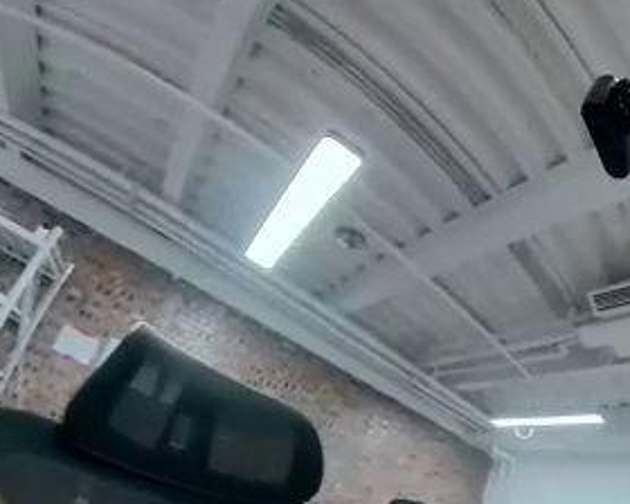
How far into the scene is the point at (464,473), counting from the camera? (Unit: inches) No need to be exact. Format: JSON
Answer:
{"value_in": 138}
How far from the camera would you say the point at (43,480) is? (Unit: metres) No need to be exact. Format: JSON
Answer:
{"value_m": 0.21}
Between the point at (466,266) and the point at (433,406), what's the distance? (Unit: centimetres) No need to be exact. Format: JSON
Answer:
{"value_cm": 200}
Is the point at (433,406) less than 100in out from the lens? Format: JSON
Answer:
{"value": false}
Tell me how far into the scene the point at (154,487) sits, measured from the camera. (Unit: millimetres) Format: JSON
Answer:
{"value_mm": 285}
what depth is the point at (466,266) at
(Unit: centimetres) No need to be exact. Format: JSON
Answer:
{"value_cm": 242}
